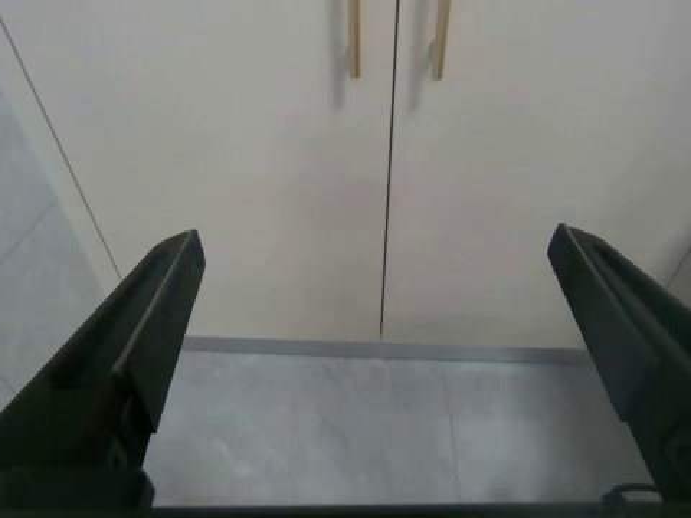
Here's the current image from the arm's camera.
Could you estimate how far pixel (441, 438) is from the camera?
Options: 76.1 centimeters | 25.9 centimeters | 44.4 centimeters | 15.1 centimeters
76.1 centimeters
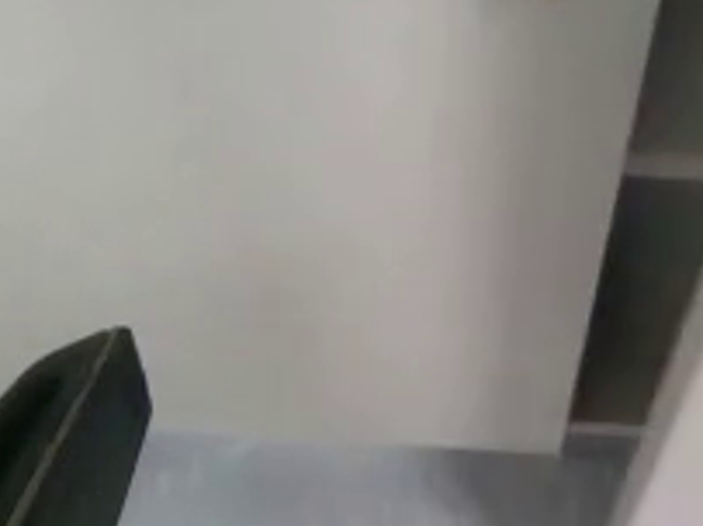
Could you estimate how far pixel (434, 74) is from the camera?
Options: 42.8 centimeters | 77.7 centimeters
42.8 centimeters
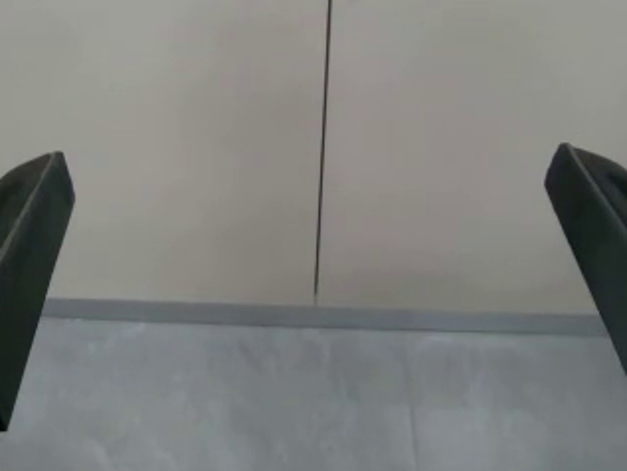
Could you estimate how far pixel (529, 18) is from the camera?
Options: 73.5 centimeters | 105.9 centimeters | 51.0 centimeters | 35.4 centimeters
51.0 centimeters
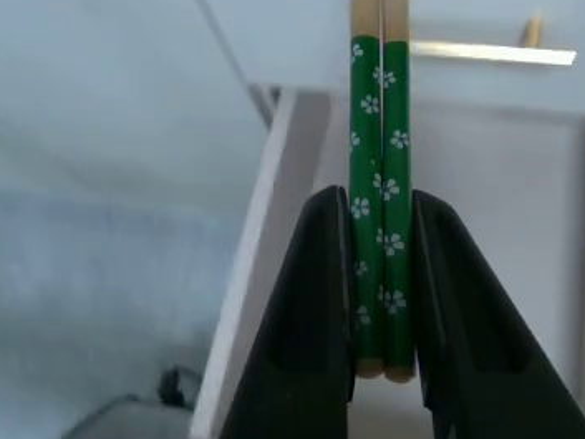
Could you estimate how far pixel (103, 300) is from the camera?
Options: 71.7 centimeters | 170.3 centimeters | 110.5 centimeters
110.5 centimeters
